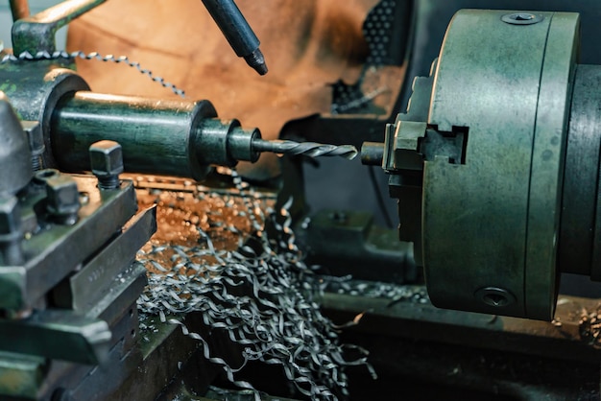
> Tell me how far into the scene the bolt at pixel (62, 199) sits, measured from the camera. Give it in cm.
roughly 68.5 cm
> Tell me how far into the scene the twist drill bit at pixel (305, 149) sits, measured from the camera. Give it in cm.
roughly 89.0 cm
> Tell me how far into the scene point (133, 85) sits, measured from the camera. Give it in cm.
roughly 114.3 cm
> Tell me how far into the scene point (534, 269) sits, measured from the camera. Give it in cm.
roughly 74.0 cm
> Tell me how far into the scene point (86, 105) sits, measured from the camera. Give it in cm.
roughly 89.4 cm
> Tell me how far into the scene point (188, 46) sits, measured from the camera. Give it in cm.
roughly 117.5 cm
